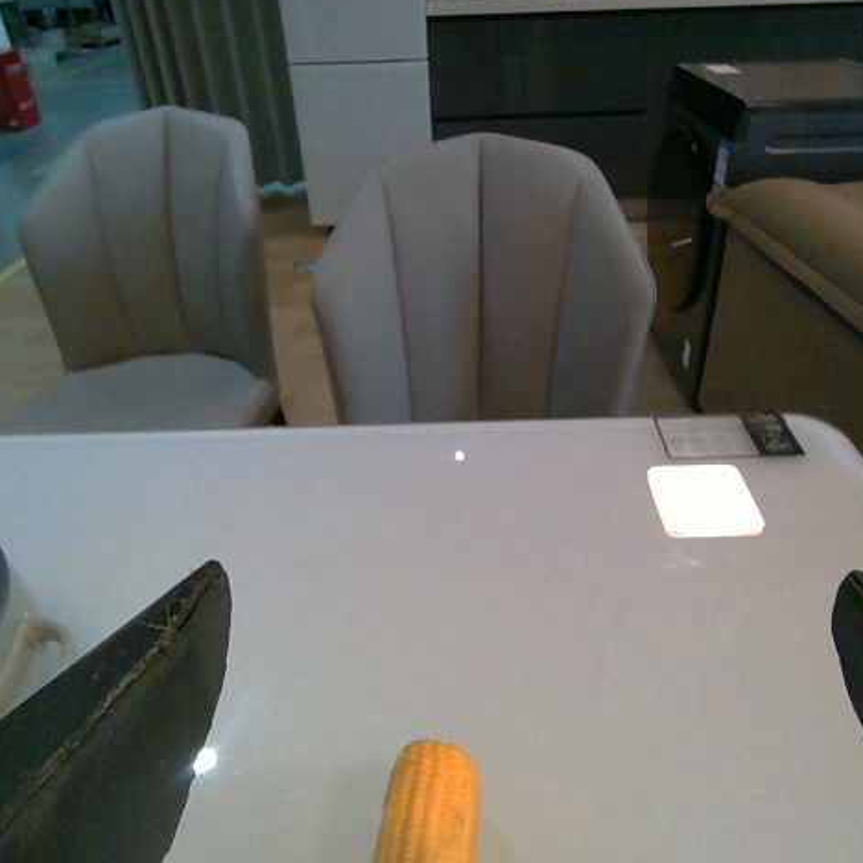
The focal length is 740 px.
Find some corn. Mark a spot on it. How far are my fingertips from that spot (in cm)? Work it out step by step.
Where the fingertips would meet: at (528, 594), depth ≈ 10.0 cm
Corn: at (430, 801), depth ≈ 36.8 cm
Forward = object depth - fingertip depth = 36.8 - 10.0 = 26.8 cm
Right of the fingertips ≈ -2.8 cm
Down from the fingertips ≈ 16.5 cm
Distance = sqrt(forward^2 + right^2 + down^2) = sqrt(26.8^2 + (-2.8)^2 + 16.5^2) = 31.6 cm
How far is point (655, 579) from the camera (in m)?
0.596
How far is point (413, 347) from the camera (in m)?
1.065
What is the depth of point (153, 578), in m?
0.600
